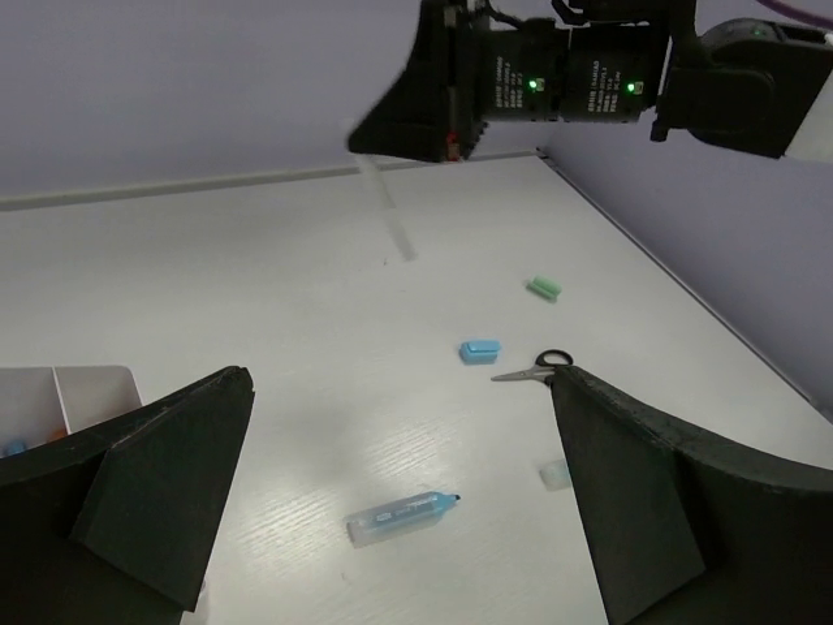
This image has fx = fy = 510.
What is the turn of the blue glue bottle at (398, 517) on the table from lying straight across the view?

21 degrees

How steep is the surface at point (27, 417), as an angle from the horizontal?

79 degrees

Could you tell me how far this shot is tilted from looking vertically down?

45 degrees

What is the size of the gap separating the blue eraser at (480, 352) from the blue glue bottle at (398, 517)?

16.7 cm

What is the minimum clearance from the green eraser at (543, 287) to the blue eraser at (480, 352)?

14.2 cm

